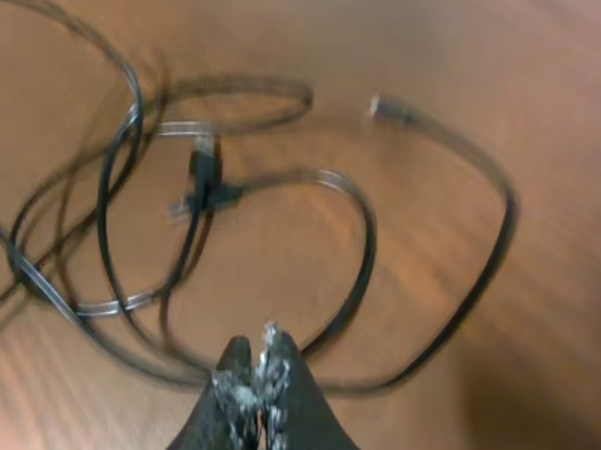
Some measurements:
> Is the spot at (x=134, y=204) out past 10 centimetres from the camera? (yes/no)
Yes
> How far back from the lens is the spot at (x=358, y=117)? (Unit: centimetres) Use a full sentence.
The camera sees the spot at (x=358, y=117) at a depth of 30.6 centimetres.
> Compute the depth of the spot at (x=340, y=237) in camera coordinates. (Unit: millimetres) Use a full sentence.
The spot at (x=340, y=237) sits 264 millimetres from the camera.
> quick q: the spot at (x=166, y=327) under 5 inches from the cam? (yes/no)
No
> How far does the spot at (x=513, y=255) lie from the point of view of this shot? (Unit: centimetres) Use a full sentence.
Along the camera's viewing axis, the spot at (x=513, y=255) is 25.2 centimetres out.
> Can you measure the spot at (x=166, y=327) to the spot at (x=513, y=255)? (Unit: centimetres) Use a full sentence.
The straight-line distance between the spot at (x=166, y=327) and the spot at (x=513, y=255) is 17.7 centimetres.
